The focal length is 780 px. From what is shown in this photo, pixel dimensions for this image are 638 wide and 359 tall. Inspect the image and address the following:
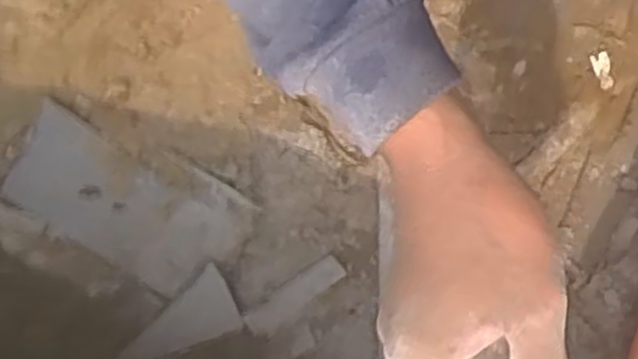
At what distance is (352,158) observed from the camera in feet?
1.758

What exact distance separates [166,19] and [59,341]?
21.7 centimetres

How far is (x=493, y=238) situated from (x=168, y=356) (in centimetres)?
30.7

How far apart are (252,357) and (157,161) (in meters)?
0.144

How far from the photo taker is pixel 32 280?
0.543 meters

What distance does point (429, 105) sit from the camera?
0.961 feet

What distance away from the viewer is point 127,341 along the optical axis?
536 millimetres

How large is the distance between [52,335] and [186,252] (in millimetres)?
93

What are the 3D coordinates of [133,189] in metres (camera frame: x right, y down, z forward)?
(-0.118, 0.006, 0.546)

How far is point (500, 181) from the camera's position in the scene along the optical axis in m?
0.294

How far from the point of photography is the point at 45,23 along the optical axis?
541mm

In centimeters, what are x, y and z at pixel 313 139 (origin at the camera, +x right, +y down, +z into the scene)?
(-0.2, -2.8, 54.0)

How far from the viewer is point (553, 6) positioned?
1.742 feet

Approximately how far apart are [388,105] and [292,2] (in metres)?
0.053

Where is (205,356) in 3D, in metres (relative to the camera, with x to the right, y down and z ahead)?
(-0.070, 0.114, 0.531)

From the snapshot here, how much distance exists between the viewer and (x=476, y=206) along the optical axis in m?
0.291

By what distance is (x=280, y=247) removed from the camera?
54.2 cm

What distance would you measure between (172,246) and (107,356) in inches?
3.08
